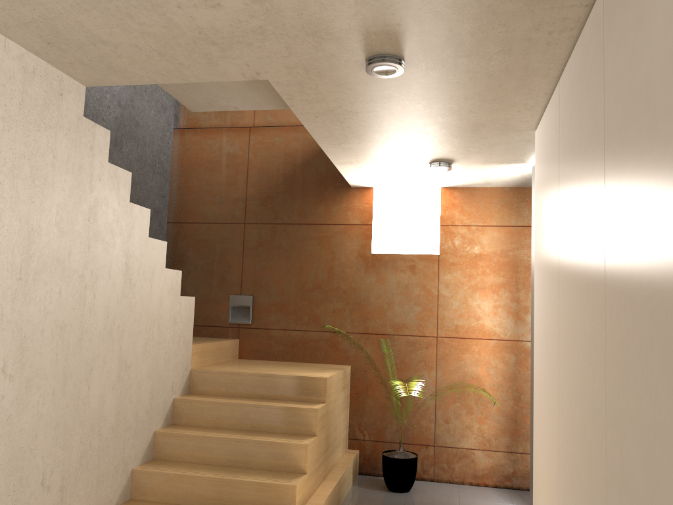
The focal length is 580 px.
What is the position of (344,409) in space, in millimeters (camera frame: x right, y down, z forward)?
(69, 1315, 4888)

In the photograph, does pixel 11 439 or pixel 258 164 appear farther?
pixel 258 164

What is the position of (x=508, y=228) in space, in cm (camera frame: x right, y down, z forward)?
(148, -21, 501)

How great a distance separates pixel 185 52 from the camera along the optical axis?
261cm

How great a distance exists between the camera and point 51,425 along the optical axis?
286 cm

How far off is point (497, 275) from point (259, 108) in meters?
2.42

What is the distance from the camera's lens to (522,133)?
3.55 meters

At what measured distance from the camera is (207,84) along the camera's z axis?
3.77m

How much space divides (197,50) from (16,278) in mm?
1298

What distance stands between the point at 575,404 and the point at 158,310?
2677 millimetres

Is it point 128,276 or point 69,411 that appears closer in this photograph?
point 69,411

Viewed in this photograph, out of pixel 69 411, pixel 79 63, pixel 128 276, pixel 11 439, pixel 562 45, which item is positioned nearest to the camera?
pixel 562 45

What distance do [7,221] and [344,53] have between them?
1.64m

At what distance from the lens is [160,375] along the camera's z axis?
12.9ft

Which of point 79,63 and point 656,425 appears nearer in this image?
point 656,425

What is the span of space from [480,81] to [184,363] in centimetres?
285

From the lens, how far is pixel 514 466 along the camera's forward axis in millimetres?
4805

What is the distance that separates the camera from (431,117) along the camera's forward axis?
3334 millimetres

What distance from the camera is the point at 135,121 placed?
503 centimetres

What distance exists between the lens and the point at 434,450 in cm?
494

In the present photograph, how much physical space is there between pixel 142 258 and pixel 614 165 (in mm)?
2830

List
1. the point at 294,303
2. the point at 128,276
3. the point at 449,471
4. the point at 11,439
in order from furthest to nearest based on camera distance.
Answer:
the point at 294,303 > the point at 449,471 > the point at 128,276 > the point at 11,439

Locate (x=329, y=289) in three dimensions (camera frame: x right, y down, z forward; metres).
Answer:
(-0.06, 0.33, 5.25)
